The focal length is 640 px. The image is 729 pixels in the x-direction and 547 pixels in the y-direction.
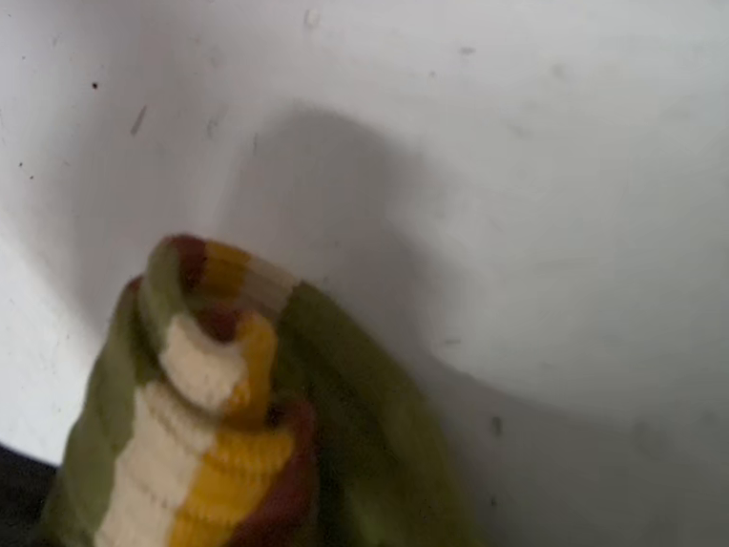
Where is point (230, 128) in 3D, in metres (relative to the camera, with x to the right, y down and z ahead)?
(-0.027, -0.027, 0.124)

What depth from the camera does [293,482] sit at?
0.088 meters

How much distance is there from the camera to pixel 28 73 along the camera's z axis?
17.6 centimetres

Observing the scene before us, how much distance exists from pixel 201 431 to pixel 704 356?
0.199 ft

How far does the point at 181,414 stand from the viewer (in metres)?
0.083

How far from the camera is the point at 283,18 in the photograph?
0.375 feet

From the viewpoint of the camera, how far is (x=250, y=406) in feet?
0.272

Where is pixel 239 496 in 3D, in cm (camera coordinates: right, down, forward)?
(-1.7, 2.7, 8.5)

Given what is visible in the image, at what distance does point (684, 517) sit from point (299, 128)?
0.253 ft

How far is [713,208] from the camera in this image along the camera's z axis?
3.03 inches

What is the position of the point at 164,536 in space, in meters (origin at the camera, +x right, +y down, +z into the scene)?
(-0.028, 0.033, 0.087)

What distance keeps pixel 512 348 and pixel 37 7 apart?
16.3 cm

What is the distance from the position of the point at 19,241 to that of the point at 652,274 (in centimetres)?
16.8

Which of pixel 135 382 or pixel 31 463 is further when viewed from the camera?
pixel 31 463

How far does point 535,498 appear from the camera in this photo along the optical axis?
9.4cm

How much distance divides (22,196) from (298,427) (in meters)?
0.135

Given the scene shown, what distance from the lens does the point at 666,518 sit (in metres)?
0.084

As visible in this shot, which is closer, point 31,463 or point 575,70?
point 575,70

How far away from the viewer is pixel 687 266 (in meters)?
0.080
